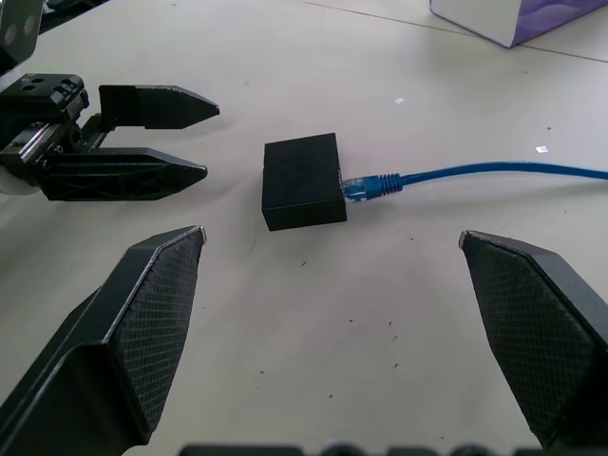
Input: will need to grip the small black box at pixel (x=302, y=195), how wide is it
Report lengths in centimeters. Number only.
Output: 4.3
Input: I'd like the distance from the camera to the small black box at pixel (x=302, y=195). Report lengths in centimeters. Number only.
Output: 20.3
